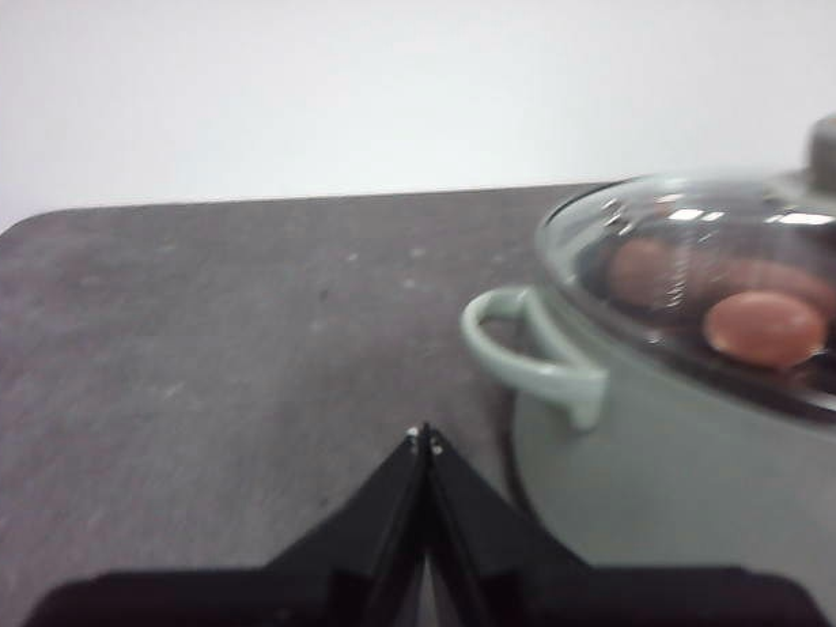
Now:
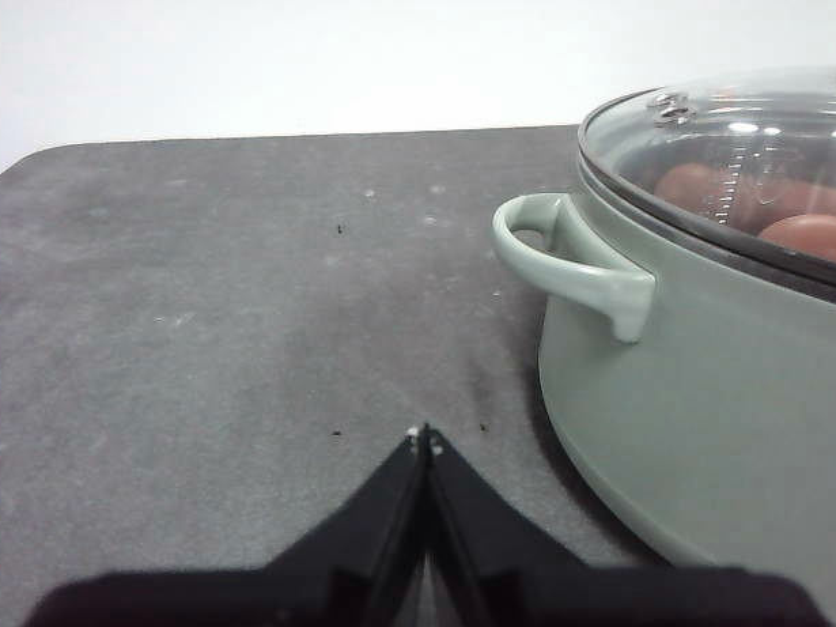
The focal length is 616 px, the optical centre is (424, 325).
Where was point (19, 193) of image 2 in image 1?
[13, 260]
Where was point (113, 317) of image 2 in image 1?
[107, 388]
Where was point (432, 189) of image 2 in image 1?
[413, 252]
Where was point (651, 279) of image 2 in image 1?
[603, 376]
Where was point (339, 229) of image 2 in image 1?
[324, 294]
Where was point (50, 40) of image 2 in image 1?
[45, 111]
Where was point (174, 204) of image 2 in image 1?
[165, 270]
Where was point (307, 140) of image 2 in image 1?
[293, 203]
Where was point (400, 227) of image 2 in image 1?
[382, 292]
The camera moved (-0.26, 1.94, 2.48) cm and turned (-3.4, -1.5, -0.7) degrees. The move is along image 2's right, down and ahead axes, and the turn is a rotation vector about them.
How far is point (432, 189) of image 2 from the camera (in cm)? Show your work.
Match in image 1: (413, 252)
Lens distortion: small
Without the rotation = (413, 252) rotated by (3.4, 1.5, 0.7) degrees = (430, 215)
Disparity in y = 215 - 189 = 26 px
Pixels from centre = 215 - 325 = -110 px
Depth = (focal length * move down - pixels from centre * move ahead) / disparity = (616 * 1.94 - (-110) * 2.48) / 26 = (1195.04 - (-272.8)) / 26 = 1467.84 / 26 = 56.5 cm
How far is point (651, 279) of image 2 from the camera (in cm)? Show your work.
Match in image 1: (603, 376)
Lens distortion: small
Without the rotation = (603, 376) rotated by (3.4, 1.5, 0.7) degrees = (620, 342)
Disparity in y = 342 - 279 = 63 px
Pixels from centre = 342 - 325 = 17 px
Depth = (focal length * move down - pixels from centre * move ahead) / disparity = (616 * 1.94 - 17 * 2.48) / 63 = (1195.04 - 42.16) / 63 = 1152.88 / 63 = 18.3 cm
